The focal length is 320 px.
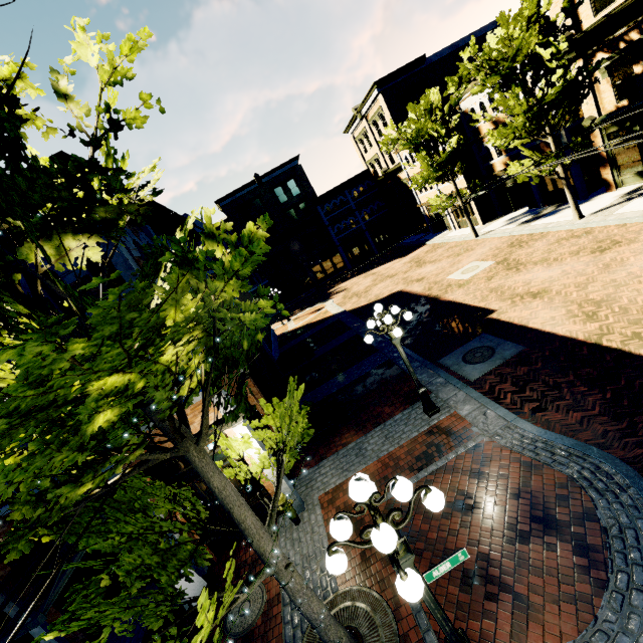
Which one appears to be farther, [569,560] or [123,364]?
[569,560]

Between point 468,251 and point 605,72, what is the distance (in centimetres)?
1048

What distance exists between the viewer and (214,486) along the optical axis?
4.45 m

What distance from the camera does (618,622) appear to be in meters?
4.20

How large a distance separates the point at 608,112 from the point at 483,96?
25.6 ft

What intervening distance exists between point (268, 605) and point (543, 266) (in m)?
15.9

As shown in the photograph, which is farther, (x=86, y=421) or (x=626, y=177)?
(x=626, y=177)

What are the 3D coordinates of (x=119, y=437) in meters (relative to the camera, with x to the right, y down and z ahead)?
(-1.93, 1.11, 3.06)

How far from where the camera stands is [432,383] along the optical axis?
1070 cm

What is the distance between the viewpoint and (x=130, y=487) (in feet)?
15.7

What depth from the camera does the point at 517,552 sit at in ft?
17.8

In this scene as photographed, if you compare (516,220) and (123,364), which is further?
(516,220)

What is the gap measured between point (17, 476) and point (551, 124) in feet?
73.0

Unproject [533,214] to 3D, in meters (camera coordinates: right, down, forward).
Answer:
(14.32, -7.21, 21.67)

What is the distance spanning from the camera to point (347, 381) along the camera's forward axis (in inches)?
551

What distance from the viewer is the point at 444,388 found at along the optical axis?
1014 cm

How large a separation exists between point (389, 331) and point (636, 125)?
1798 cm

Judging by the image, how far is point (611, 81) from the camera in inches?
619

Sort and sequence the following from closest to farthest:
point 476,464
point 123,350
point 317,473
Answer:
point 123,350 → point 476,464 → point 317,473

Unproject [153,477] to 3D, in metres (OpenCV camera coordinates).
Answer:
(-4.21, 3.91, 8.05)

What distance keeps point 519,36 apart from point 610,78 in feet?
21.5

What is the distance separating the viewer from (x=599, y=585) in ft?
15.1

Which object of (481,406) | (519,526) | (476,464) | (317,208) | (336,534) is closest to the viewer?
(336,534)
